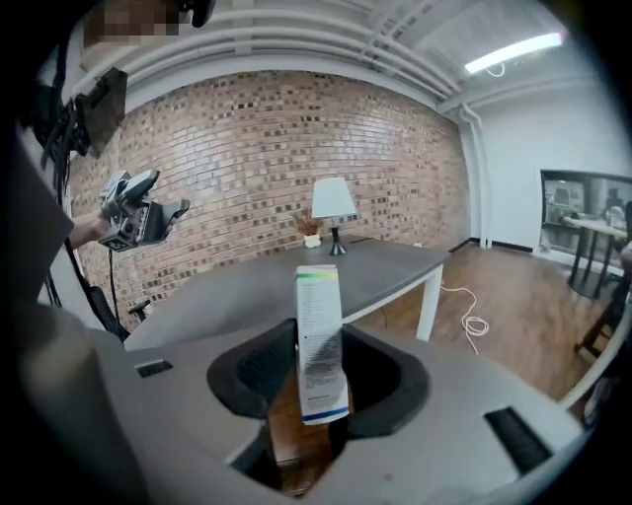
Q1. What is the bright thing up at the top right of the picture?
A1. It's a long ceiling light.

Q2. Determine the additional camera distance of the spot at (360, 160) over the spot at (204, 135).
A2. approx. 16.1 in

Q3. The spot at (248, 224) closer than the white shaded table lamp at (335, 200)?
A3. no

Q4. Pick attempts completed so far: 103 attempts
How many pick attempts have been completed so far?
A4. So far, 103 pick attempts have been completed.

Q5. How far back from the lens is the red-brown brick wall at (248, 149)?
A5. approx. 36.4 in

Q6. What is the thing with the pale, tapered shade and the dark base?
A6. a table lamp

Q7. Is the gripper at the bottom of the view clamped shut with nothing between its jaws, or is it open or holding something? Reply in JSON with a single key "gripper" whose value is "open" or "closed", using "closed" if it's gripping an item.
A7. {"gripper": "closed"}

